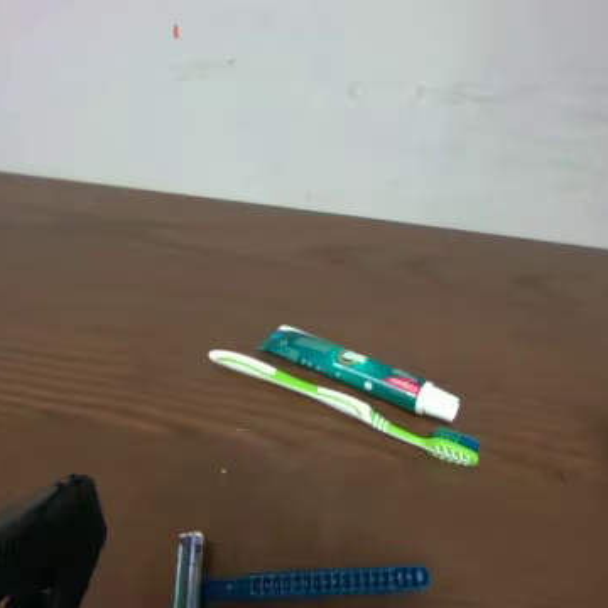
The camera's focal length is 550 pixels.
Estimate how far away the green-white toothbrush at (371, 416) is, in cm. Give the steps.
Real size ≈ 18.4 cm
Opposite edges: (209, 358), (479, 456)
Size in pixels = √((479 - 209)² + (456 - 358)²) = 287 px
Distance = focal length × real size / size in pixels = 550 × 18.4 / 287 = 35.3 cm
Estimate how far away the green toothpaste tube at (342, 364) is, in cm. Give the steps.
Real size ≈ 13.8 cm
Opposite edges: (271, 336), (456, 410)
Size in pixels = √((456 - 271)² + (410 - 336)²) = 199 px
Distance = focal length × real size / size in pixels = 550 × 13.8 / 199 = 38.1 cm
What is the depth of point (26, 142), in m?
0.60
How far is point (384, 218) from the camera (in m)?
0.62
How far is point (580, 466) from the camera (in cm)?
33.3
